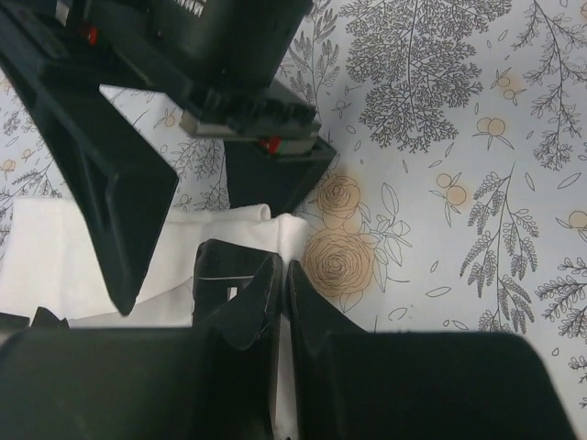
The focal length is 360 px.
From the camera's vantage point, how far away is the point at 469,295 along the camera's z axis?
0.617 ft

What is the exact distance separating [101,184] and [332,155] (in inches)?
4.48

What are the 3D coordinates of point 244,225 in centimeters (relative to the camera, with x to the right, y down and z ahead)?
(-2.0, 0.1, 17.2)

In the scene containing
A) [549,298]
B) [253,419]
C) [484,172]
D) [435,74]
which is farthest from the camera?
[435,74]

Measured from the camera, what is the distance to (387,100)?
0.228 meters

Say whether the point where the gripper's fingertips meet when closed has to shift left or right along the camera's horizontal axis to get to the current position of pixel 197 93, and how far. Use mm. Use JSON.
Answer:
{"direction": "left", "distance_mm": 28}

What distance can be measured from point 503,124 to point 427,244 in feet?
0.276

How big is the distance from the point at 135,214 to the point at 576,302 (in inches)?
8.11

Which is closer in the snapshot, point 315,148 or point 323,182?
point 315,148

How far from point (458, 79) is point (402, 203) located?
8.7cm

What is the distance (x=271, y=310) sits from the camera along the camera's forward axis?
0.297 ft

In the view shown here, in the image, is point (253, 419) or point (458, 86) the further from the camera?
point (458, 86)

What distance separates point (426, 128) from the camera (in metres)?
0.217

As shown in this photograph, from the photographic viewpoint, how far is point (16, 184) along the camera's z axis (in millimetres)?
289

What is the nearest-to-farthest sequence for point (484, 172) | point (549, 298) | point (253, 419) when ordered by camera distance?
point (253, 419), point (549, 298), point (484, 172)

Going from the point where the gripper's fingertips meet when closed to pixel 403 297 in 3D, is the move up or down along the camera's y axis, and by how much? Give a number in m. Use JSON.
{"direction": "down", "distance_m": 0.023}

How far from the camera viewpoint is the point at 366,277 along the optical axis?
20.4 centimetres

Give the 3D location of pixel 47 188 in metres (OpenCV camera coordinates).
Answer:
(-0.188, -0.027, 0.280)

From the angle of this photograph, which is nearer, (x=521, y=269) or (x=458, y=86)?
(x=521, y=269)

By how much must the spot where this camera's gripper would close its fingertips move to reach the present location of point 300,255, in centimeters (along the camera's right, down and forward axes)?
(0.7, -0.5, 0.2)

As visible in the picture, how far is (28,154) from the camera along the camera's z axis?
29.5cm

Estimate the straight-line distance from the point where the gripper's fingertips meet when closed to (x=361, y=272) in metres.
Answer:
0.072

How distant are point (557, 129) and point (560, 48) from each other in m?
0.053

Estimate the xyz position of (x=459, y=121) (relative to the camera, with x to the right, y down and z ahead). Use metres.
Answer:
(0.103, -0.061, 0.214)

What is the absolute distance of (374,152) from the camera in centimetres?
22.1

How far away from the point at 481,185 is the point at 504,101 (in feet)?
0.181

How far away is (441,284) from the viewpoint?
19.3 centimetres
